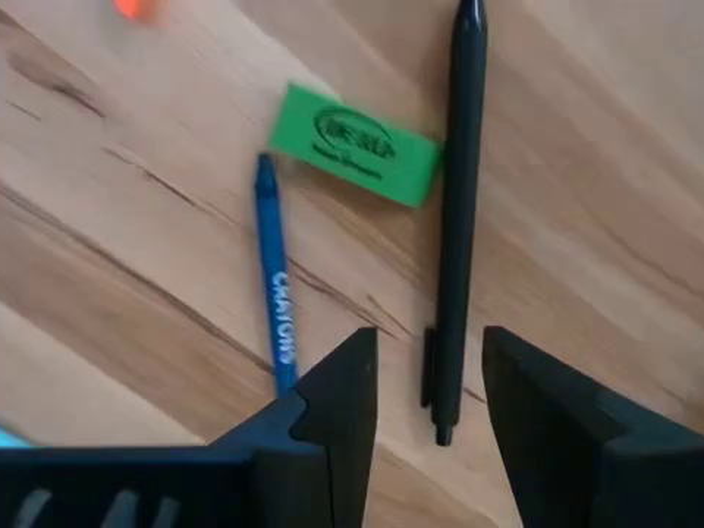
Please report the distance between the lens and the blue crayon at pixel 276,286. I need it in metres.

0.159 m

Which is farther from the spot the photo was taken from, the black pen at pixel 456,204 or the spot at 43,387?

The spot at 43,387

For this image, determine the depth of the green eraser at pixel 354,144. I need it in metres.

0.141 m

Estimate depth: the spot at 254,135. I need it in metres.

0.149 m

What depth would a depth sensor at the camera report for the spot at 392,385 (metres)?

0.170 m

